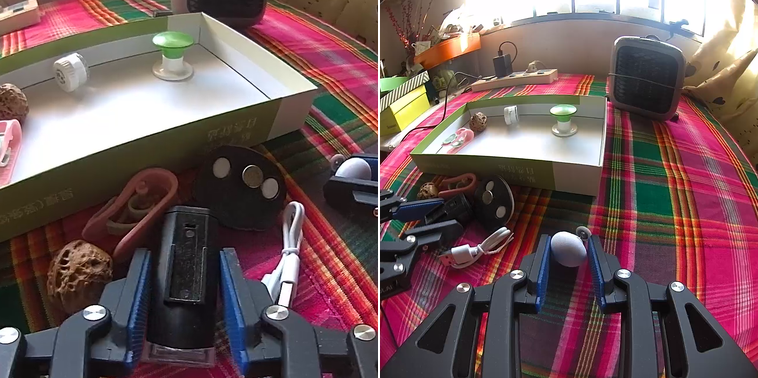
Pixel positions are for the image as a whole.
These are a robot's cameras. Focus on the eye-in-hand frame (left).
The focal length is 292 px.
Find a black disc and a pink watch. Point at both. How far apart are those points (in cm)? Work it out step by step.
Black disc: pixel (241, 207), depth ≈ 13.3 cm
Pink watch: pixel (0, 152), depth ≈ 13.8 cm
Difference across the image ≈ 13.1 cm
Depth difference = 13.8 − 13.3 = 0.5 cm
Total distance = √(difference across the image² + depth difference²) = √(13.1² + 0.5²) = 13.1 cm
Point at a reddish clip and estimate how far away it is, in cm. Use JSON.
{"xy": [137, 207], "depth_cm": 13.2}
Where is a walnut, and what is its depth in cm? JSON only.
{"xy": [9, 103], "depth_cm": 16.3}
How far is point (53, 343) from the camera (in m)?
0.07
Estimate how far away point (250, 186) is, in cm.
13.6
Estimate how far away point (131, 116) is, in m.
0.19
